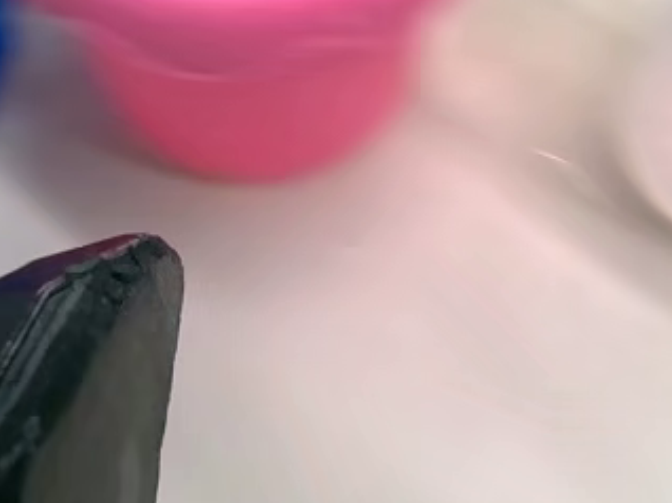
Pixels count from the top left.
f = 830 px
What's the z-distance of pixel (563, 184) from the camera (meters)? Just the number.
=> 0.219
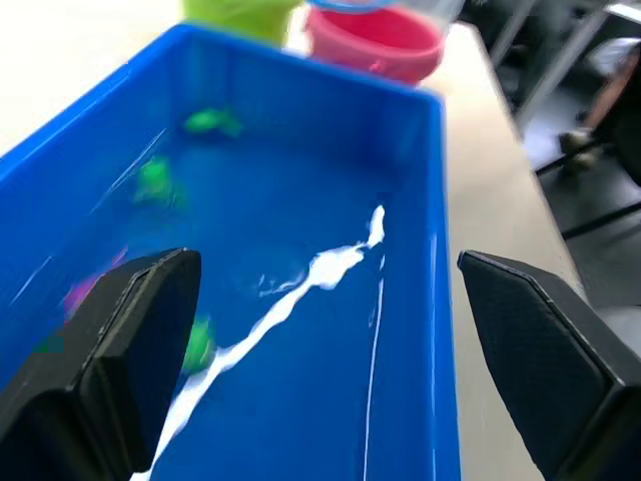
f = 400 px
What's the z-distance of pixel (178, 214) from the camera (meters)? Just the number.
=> 0.223
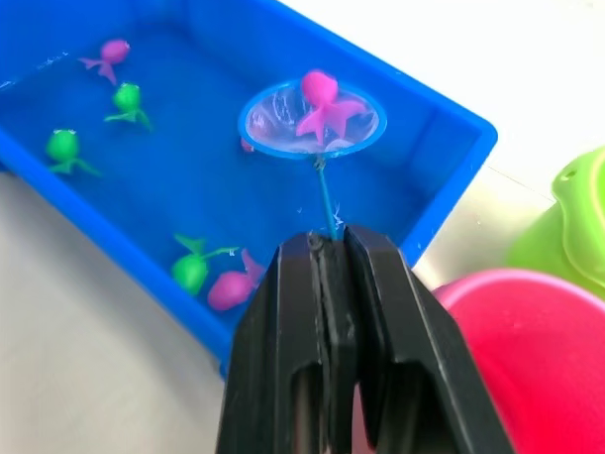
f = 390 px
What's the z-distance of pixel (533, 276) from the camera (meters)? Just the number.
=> 0.154
